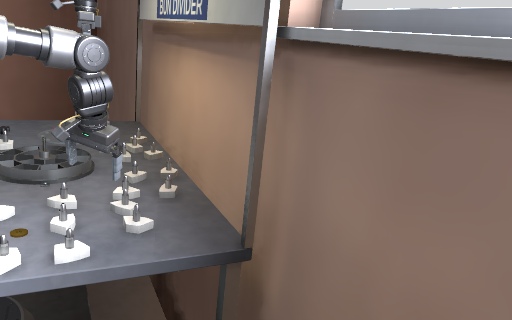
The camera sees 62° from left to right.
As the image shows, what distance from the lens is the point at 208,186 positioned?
4.691 ft

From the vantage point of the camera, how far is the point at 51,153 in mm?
1451

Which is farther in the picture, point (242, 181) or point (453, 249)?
point (242, 181)

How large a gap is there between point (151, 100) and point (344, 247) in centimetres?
162.2

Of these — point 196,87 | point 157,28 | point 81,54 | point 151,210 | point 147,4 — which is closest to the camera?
point 81,54

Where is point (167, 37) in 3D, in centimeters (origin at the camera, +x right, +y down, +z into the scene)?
(-38.3, -53.1, 184.8)

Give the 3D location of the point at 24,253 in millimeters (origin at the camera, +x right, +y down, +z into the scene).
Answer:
(-479, 193, 883)

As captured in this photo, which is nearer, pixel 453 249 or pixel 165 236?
pixel 453 249

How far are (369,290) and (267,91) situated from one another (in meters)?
0.442

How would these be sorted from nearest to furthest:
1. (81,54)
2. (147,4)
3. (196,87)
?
(81,54), (196,87), (147,4)

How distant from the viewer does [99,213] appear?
110.2 centimetres

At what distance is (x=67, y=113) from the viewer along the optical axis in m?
4.419

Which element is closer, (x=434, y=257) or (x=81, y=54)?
(x=434, y=257)

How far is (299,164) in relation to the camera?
2.973ft

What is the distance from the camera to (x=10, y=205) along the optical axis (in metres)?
1.094

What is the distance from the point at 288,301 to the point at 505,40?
2.310 ft

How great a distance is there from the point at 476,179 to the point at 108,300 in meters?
1.613

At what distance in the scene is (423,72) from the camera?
0.601 meters

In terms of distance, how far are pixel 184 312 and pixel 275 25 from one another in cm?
129.3

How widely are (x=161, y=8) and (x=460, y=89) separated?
1.361m

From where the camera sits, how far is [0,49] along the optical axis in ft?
2.485

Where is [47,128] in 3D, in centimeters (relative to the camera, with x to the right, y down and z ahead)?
(-91.4, -13.8, 187.0)

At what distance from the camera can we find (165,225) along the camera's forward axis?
3.524ft
